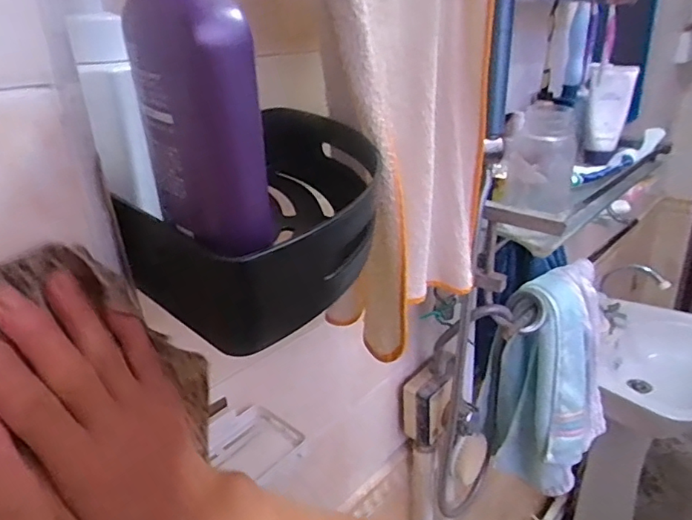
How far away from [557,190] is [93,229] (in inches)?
21.88

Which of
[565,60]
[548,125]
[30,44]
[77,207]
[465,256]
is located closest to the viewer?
[30,44]

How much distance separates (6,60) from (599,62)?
848mm

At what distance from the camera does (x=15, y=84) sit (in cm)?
23.5

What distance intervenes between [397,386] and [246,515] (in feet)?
1.616

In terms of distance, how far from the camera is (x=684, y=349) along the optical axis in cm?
140.3

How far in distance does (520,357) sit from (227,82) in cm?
69.5

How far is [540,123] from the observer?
0.680m

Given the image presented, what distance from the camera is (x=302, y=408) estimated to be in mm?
648

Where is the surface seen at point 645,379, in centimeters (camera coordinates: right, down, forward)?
(76.7, 30.5, 137.2)

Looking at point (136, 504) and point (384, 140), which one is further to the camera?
point (384, 140)

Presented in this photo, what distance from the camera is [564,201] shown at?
0.675 metres

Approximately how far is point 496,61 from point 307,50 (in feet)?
0.772

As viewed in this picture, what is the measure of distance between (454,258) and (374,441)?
35.1 centimetres

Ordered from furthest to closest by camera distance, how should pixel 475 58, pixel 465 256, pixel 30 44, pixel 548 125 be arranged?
pixel 548 125
pixel 465 256
pixel 475 58
pixel 30 44

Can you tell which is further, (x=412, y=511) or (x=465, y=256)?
(x=412, y=511)

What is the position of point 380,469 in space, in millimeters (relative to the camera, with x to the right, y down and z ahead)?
(53, 324, 827)

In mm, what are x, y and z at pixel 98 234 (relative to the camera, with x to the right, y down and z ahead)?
(-128, -13, 276)

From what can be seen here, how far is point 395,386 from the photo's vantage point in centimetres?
78.6

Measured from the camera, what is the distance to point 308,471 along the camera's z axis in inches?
26.99

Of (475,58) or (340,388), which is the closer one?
(475,58)

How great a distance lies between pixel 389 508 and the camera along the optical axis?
816 millimetres

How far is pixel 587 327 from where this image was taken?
80.0 centimetres
